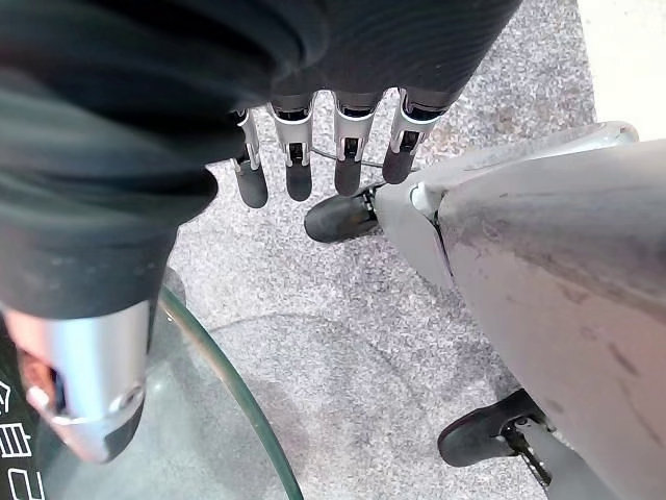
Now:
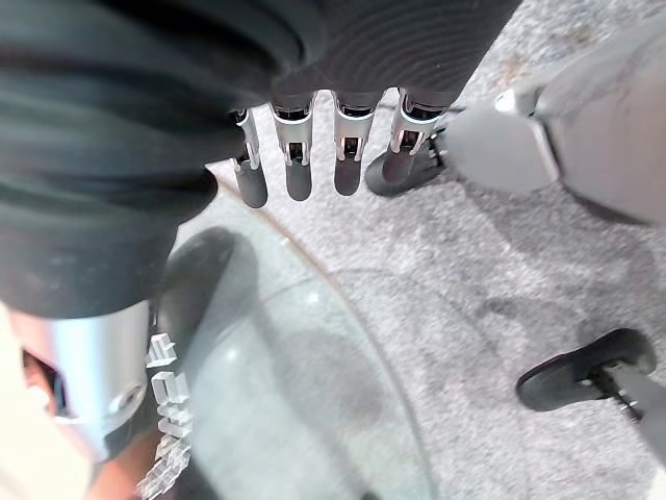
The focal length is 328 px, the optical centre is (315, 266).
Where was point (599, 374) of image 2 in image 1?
[512, 430]
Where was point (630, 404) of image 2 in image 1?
[539, 464]
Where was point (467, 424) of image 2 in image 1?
[391, 479]
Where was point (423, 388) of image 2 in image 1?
[349, 441]
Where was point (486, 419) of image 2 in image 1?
[409, 474]
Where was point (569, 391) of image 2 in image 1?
[486, 446]
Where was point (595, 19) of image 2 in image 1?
[517, 102]
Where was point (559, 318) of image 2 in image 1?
[477, 372]
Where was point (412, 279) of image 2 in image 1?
[345, 327]
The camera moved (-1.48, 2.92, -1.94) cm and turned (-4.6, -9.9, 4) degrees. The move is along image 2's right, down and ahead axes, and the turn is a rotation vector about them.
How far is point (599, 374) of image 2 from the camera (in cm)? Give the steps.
Match in image 1: (512, 430)
Lens distortion: small
Corrected for the turn = (512, 430) rotated by (4.6, 9.9, -4) degrees = (601, 400)
Parallax in y = 400 - 374 = 26 px
Pixels from centre = 400 - 266 = 134 px
Depth = (focal length * move down - pixels from centre * move ahead) / parallax = (328 * 2.92 - 134 * (-1.94)) / 26 = (957.76 - (-259.96)) / 26 = 1217.72 / 26 = 46.8 cm
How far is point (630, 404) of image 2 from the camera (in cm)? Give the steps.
Match in image 1: (539, 464)
Lens distortion: small
Corrected for the turn = (539, 464) rotated by (4.6, 9.9, -4) degrees = (635, 437)
Parallax in y = 437 - 404 = 33 px
Pixels from centre = 437 - 266 = 171 px
Depth = (focal length * move down - pixels from centre * move ahead) / parallax = (328 * 2.92 - 171 * (-1.94)) / 33 = (957.76 - (-331.74)) / 33 = 1289.5 / 33 = 39.1 cm
